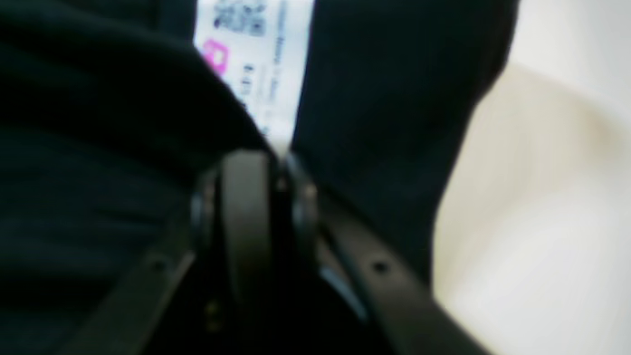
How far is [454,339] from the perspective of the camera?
0.07 metres

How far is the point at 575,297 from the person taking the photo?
0.401 ft

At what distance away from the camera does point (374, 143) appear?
0.428 ft

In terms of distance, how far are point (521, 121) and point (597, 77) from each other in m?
0.03

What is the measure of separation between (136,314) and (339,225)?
0.04m

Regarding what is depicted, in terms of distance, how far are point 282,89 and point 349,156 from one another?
2.5cm

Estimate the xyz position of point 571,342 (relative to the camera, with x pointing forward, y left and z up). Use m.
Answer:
(0.117, -0.059, -0.039)

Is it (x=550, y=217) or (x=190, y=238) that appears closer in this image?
(x=190, y=238)

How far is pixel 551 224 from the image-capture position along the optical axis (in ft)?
0.43

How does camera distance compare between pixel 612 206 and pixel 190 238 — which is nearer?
pixel 190 238

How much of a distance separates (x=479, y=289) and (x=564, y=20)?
0.09 metres

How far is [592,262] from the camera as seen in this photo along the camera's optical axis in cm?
12.6

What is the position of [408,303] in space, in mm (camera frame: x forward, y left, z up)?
(73, -14, -19)

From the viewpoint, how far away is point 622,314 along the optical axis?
12.0 centimetres

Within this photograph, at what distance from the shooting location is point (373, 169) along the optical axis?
12.9cm

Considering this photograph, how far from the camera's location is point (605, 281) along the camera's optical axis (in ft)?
0.41

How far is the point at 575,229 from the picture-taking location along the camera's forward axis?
0.428 feet

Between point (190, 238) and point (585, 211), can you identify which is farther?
point (585, 211)

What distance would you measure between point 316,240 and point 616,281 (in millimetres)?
80

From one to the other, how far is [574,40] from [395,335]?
0.12 meters

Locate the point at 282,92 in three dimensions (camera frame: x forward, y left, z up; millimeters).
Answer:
(134, 9, 22)
